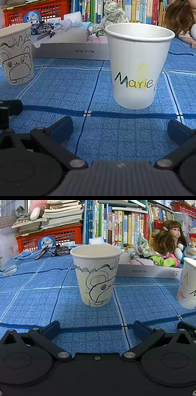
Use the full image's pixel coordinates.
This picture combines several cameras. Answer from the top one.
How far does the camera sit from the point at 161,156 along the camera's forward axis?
0.12 meters

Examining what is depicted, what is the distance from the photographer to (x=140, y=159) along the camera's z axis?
12.0cm

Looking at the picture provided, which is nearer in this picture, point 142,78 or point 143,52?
point 143,52

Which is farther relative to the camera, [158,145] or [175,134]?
[158,145]

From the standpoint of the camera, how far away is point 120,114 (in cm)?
16.7

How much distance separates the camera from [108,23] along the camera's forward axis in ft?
0.96

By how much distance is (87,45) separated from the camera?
263 mm

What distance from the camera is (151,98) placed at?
0.17m

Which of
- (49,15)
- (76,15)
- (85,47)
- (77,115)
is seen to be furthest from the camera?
(49,15)

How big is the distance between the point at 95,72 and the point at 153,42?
0.438ft

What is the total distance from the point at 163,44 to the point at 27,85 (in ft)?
0.67

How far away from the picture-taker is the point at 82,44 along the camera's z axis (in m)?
0.26

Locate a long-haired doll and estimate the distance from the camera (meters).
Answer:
(190, 10), 0.365 meters

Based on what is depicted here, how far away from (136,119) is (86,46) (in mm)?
170

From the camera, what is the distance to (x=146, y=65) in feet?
0.43

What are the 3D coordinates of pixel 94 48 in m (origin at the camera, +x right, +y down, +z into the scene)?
(-0.008, -0.090, 0.265)

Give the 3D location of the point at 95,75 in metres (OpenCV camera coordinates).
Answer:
(-0.003, -0.035, 0.231)

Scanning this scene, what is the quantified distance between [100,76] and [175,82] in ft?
0.38
